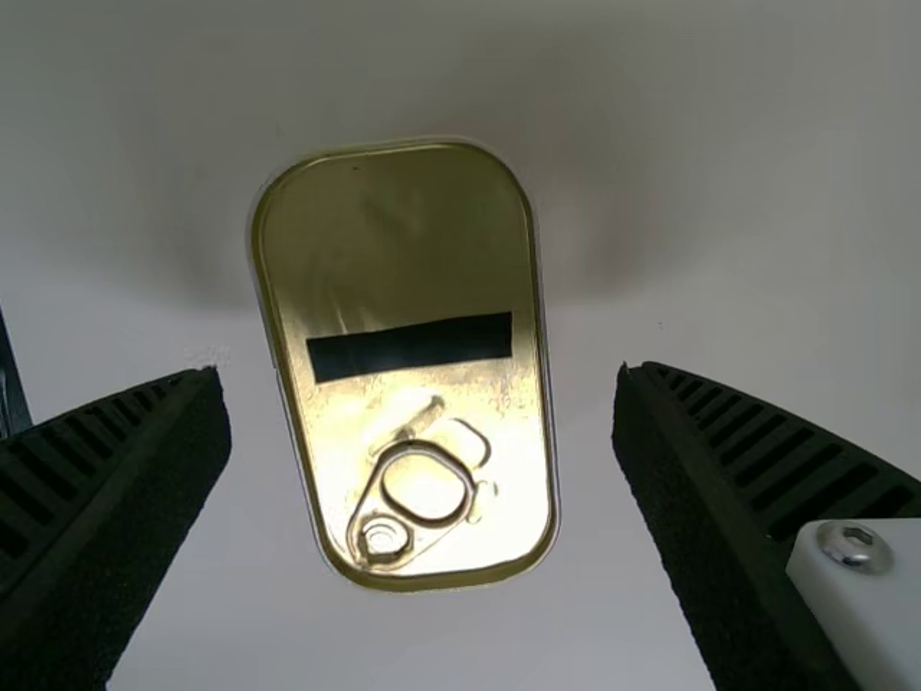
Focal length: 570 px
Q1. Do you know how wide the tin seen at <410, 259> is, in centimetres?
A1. 5.8 cm

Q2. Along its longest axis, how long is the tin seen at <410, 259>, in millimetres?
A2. 100 mm

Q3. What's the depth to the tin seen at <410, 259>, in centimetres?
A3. 11.4 cm

